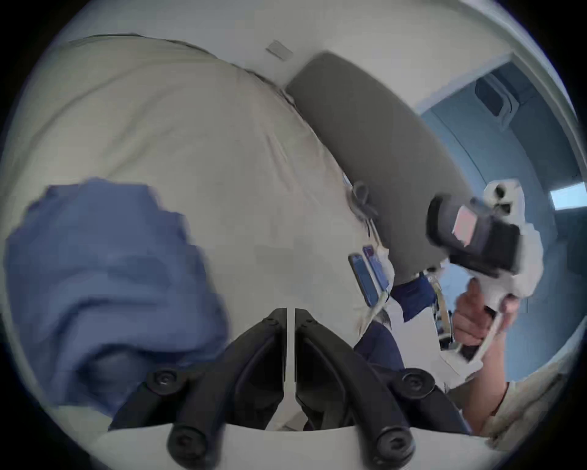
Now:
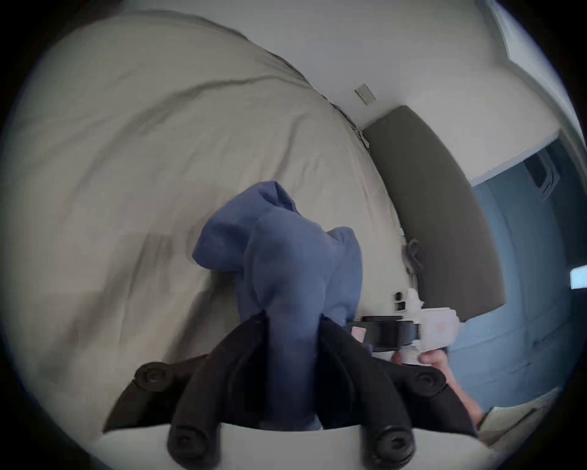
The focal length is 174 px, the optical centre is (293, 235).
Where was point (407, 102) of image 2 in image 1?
[328, 48]
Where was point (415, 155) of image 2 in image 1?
[344, 96]
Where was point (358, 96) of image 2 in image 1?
[272, 54]
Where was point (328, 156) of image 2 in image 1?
[203, 116]
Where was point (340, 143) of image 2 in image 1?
[238, 101]
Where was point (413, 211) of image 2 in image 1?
[353, 153]
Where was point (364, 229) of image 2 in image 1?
[263, 181]
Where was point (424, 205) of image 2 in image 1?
[364, 143]
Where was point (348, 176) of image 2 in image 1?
[239, 130]
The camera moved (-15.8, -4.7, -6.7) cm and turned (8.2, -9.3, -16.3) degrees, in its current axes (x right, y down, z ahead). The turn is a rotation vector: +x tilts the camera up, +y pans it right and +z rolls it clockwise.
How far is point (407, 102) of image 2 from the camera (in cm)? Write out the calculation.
Same point in image 1: (328, 48)
Lens distortion: too large to triangulate
Depth by eye ≈ 93.1 cm
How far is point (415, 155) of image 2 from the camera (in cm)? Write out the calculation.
Same point in image 1: (344, 96)
Lens distortion: too large to triangulate
Depth by eye ≈ 84.7 cm
